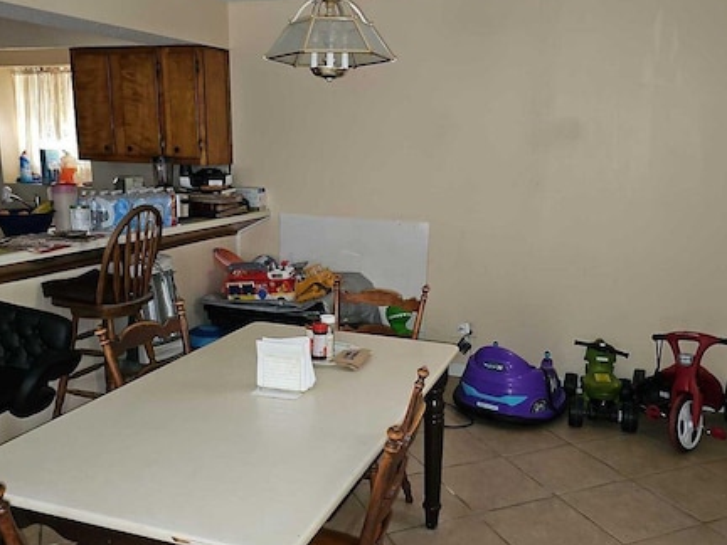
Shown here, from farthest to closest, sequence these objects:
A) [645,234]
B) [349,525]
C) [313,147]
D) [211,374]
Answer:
[313,147]
[645,234]
[349,525]
[211,374]

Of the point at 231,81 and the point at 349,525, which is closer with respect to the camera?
the point at 349,525

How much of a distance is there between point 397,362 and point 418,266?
2.08m

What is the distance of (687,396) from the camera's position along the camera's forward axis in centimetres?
337

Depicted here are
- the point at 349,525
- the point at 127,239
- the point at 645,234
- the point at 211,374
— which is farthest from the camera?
the point at 645,234

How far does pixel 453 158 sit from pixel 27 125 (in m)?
3.48

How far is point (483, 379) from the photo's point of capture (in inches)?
146

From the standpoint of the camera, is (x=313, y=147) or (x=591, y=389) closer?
(x=591, y=389)

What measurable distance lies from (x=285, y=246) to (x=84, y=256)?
5.14 ft

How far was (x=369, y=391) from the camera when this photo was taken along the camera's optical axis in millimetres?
2108

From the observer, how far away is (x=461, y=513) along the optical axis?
2.84m

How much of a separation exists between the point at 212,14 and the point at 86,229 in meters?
1.74

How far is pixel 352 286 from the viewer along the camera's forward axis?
4.55m

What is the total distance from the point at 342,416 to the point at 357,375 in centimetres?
35

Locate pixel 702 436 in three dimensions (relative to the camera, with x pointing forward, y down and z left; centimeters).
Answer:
(359, 86, -177)

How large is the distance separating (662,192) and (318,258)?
2182 millimetres

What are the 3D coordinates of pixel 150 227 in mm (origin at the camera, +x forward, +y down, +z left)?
(3403, -220, 1052)

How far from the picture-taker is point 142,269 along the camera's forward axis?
3397 millimetres

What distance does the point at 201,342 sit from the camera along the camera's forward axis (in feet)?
14.2

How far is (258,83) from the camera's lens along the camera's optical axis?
15.4 ft

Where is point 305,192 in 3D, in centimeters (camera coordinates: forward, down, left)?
(470, -54, 40)

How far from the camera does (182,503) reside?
56.8 inches
